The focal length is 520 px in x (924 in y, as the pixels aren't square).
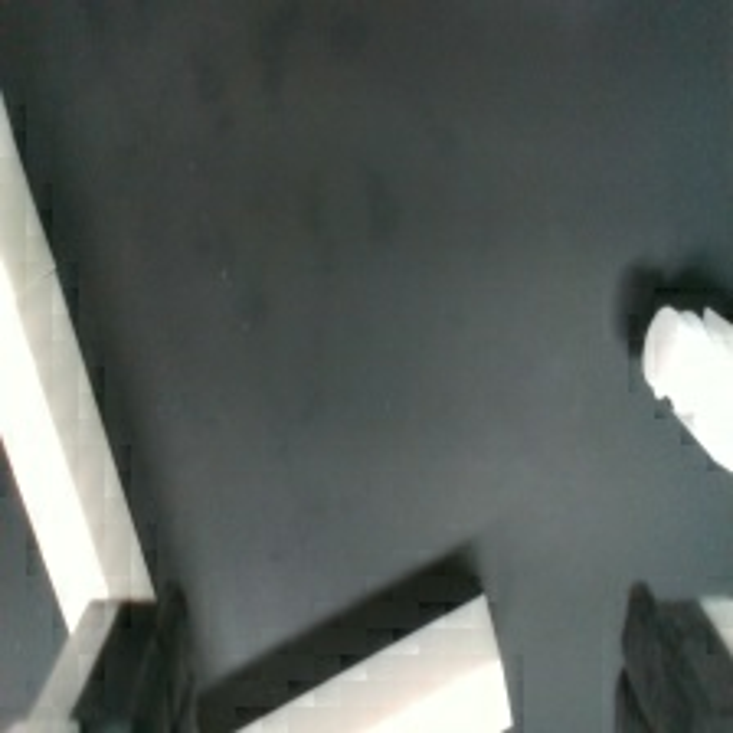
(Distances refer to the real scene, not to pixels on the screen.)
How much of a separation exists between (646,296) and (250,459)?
0.396 ft

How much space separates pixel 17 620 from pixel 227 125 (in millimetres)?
110

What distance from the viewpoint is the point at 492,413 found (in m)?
0.157

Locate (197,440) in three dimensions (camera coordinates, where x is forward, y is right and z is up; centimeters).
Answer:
(15.5, -5.2, -1.3)

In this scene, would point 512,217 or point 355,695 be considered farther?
point 355,695

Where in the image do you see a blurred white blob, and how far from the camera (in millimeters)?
(688,361), 143 millimeters

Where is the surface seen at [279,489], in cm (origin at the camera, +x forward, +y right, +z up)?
(15.9, -2.8, -2.2)

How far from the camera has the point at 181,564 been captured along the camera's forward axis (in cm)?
16.2

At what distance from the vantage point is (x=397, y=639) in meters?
0.170

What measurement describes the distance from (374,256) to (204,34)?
5.5cm

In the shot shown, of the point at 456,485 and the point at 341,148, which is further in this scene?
the point at 456,485

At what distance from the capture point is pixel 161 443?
15.5 cm

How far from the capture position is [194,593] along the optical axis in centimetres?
16.5

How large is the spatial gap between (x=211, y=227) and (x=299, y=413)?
39 millimetres

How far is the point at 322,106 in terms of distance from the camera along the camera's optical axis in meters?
0.139

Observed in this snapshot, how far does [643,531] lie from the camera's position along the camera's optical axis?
167 mm

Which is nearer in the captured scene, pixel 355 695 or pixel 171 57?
pixel 171 57

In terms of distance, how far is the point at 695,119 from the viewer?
0.144m
